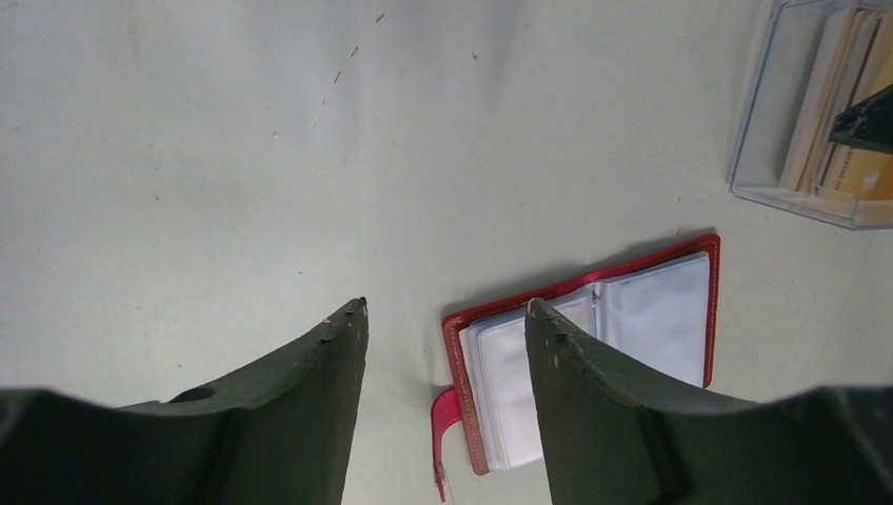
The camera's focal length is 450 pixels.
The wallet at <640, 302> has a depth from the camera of 23.7 cm.
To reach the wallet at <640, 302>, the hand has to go right.
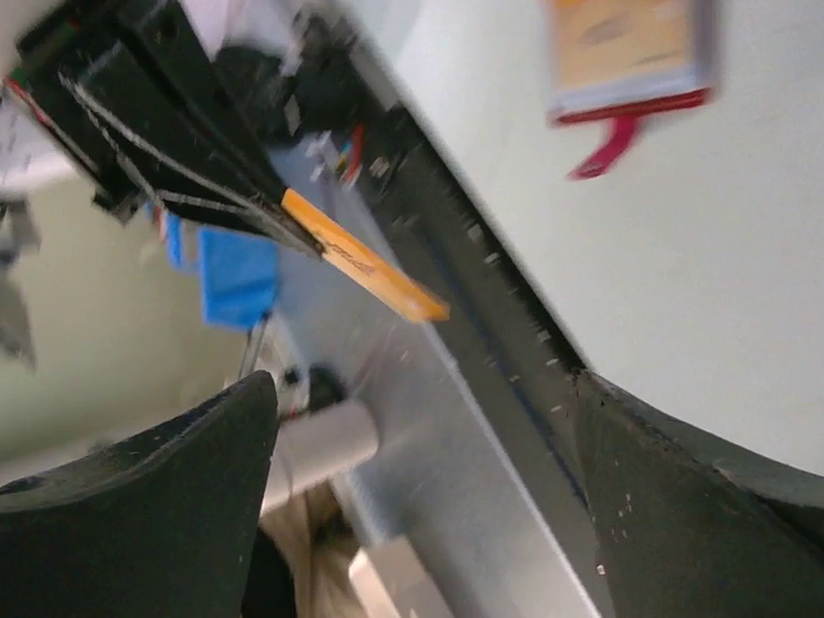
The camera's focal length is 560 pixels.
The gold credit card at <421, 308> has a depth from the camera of 25.0 cm.
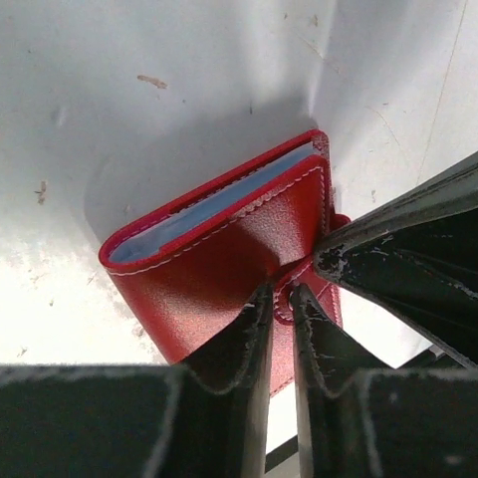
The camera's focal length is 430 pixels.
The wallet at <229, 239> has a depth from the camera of 12.8 cm.
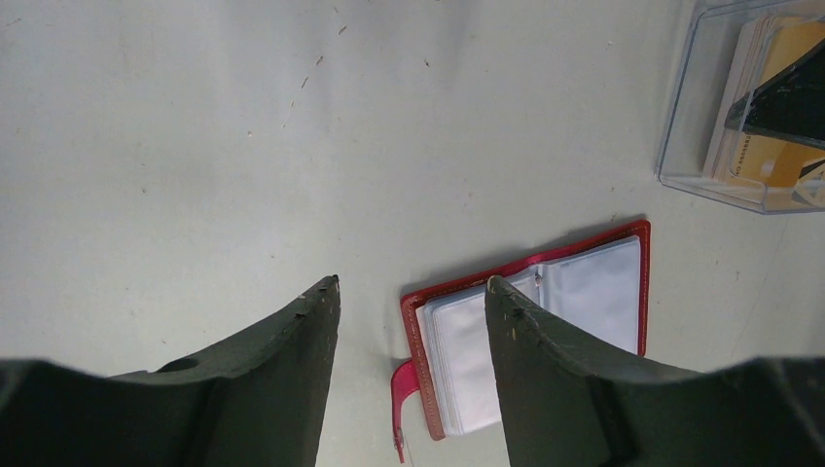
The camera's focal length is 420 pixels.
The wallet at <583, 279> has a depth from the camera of 24.4 cm.
